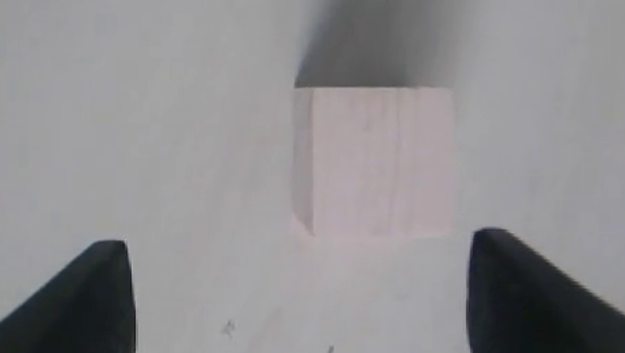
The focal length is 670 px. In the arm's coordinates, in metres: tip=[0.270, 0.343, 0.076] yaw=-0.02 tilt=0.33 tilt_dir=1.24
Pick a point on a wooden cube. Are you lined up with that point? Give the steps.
Wooden cube: at (372, 157)
Where the gripper would land: (258, 190)
Error right in the picture ≈ 0.027 m
Error up in the picture ≈ 0.017 m
Picture right, in the arm's axes = (cos(yaw), sin(yaw)) = (cos(-0.02), sin(-0.02)) = (1.000, -0.020)
Picture up, in the arm's axes = (-sin(yaw), cos(yaw)) = (0.020, 1.000)
Move = error right · picture right + error up · picture up = 0.027 · (1.000, -0.020) + 0.017 · (0.020, 1.000) = (0.027, 0.016) m
Goal = tip + move = (0.270, 0.343) + (0.027, 0.016) = (0.297, 0.359) m
Distance to move = √(0.027² + 0.016²) = 0.031 m
Lined up (within 0.02 m)? 0.031 ≥ 0.02, so no
